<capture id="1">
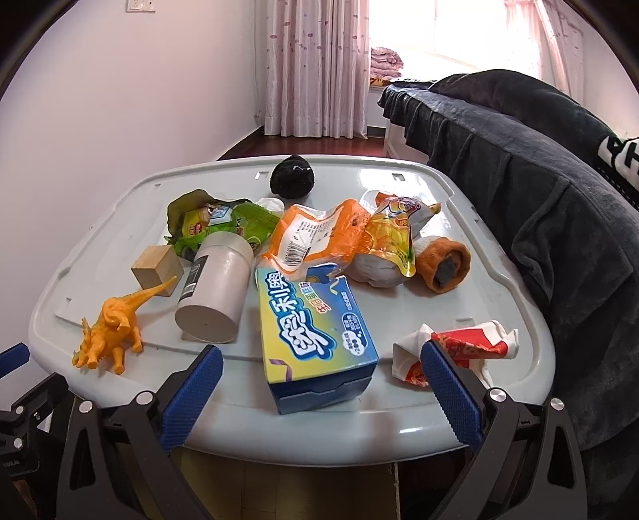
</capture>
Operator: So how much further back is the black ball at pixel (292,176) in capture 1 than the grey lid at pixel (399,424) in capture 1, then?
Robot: Estimated 157 mm.
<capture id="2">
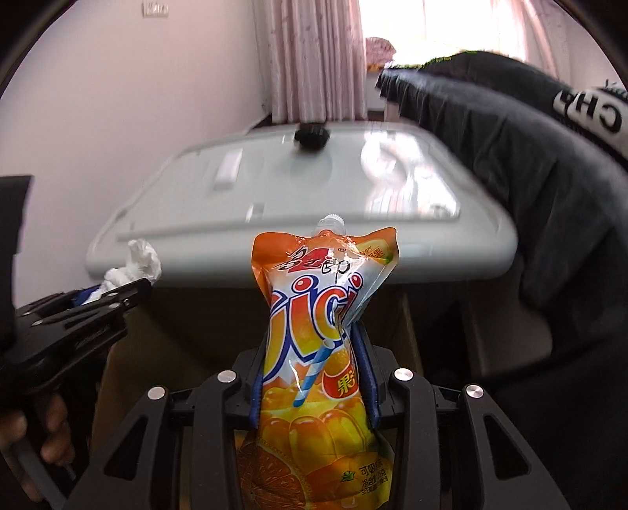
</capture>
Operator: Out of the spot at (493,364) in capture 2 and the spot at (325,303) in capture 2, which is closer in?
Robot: I'd say the spot at (325,303) in capture 2.
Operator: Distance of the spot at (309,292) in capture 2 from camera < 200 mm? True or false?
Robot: true
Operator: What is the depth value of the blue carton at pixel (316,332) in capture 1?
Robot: Estimated at 121 mm.
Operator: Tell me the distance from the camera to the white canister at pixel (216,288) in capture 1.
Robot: It's about 152 mm away.
